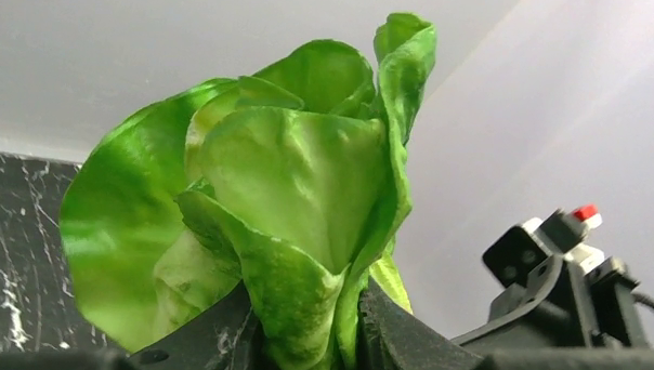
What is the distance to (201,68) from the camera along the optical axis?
0.633 metres

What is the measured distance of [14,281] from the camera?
0.423m

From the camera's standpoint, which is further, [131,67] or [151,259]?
[131,67]

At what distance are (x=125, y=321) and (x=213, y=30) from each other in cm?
53.8

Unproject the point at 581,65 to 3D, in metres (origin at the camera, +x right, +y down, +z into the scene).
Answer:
(0.413, -0.193, 0.773)

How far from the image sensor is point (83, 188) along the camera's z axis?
0.133 meters

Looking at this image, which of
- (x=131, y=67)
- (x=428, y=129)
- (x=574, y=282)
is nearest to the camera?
(x=574, y=282)

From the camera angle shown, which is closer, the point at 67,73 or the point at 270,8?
the point at 67,73

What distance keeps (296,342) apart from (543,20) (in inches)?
34.78

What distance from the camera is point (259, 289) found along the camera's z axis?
89 millimetres

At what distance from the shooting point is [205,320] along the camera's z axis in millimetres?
94

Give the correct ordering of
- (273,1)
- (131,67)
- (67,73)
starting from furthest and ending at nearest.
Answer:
(273,1), (131,67), (67,73)

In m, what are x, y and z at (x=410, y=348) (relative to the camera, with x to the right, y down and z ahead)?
(0.015, 0.029, 0.080)

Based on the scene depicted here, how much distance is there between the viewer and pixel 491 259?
30.5 cm

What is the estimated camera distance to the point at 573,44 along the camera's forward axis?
2.576ft

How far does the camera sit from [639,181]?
0.700 metres

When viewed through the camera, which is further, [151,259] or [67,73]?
[67,73]

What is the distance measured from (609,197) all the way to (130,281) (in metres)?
0.769

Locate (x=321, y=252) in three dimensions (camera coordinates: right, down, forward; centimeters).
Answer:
(-0.1, 1.4, 9.3)

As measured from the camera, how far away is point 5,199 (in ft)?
1.594

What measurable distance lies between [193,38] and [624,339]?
55.4 cm

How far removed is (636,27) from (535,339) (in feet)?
2.345
